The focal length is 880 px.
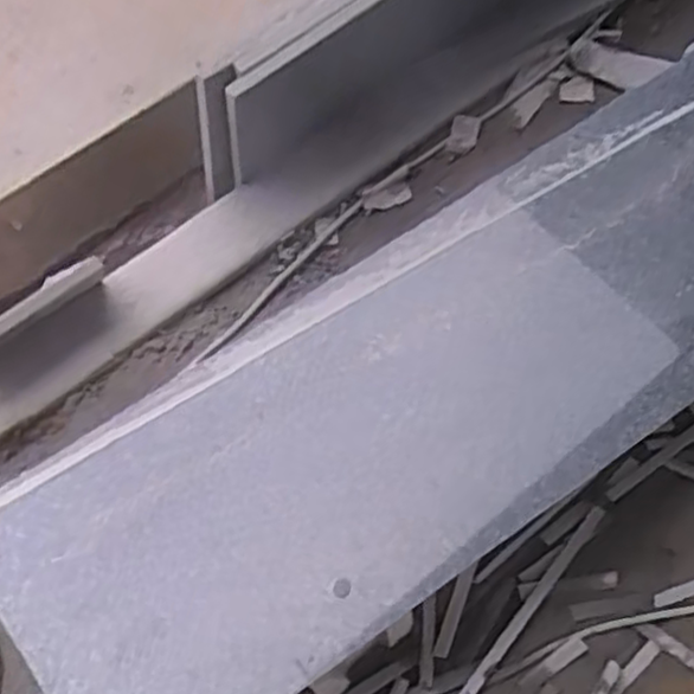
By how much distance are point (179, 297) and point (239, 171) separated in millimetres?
210

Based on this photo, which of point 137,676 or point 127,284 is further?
point 127,284

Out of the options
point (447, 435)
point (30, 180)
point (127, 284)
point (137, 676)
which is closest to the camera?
point (137, 676)

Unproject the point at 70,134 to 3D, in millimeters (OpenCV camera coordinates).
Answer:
(-468, -354, 1597)

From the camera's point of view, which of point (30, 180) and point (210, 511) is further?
point (30, 180)

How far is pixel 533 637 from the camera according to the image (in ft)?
3.41

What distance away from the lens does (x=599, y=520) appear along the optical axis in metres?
1.11

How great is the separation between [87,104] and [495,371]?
96.8cm

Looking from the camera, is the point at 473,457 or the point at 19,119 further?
the point at 19,119

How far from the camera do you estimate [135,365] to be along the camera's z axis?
1298 millimetres

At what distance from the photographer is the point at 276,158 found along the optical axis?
139.8 cm

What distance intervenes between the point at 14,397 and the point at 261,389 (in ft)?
1.45

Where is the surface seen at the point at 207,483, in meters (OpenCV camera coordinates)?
(-0.153, 0.154, 0.973)

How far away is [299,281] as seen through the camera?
1.38m

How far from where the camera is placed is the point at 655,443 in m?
1.16

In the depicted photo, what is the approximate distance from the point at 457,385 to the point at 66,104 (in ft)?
3.22

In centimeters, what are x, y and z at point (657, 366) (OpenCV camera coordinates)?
(35.8, 2.4, 98.8)

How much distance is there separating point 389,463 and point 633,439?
0.27 metres

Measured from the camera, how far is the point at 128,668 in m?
0.88

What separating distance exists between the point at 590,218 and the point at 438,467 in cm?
39.4

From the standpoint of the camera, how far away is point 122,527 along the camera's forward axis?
959mm

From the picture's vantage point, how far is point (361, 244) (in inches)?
54.98

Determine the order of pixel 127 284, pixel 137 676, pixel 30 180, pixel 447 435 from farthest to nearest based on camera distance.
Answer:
1. pixel 30 180
2. pixel 127 284
3. pixel 447 435
4. pixel 137 676
